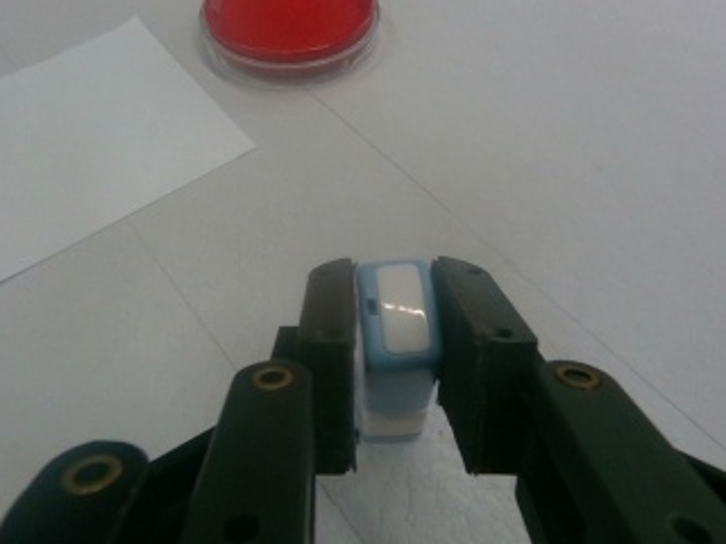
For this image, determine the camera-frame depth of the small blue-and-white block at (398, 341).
~89 mm
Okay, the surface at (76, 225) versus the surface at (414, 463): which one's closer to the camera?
the surface at (414, 463)
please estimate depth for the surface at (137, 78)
~212 mm
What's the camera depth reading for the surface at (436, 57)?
~224 mm
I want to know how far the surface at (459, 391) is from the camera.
~82 mm
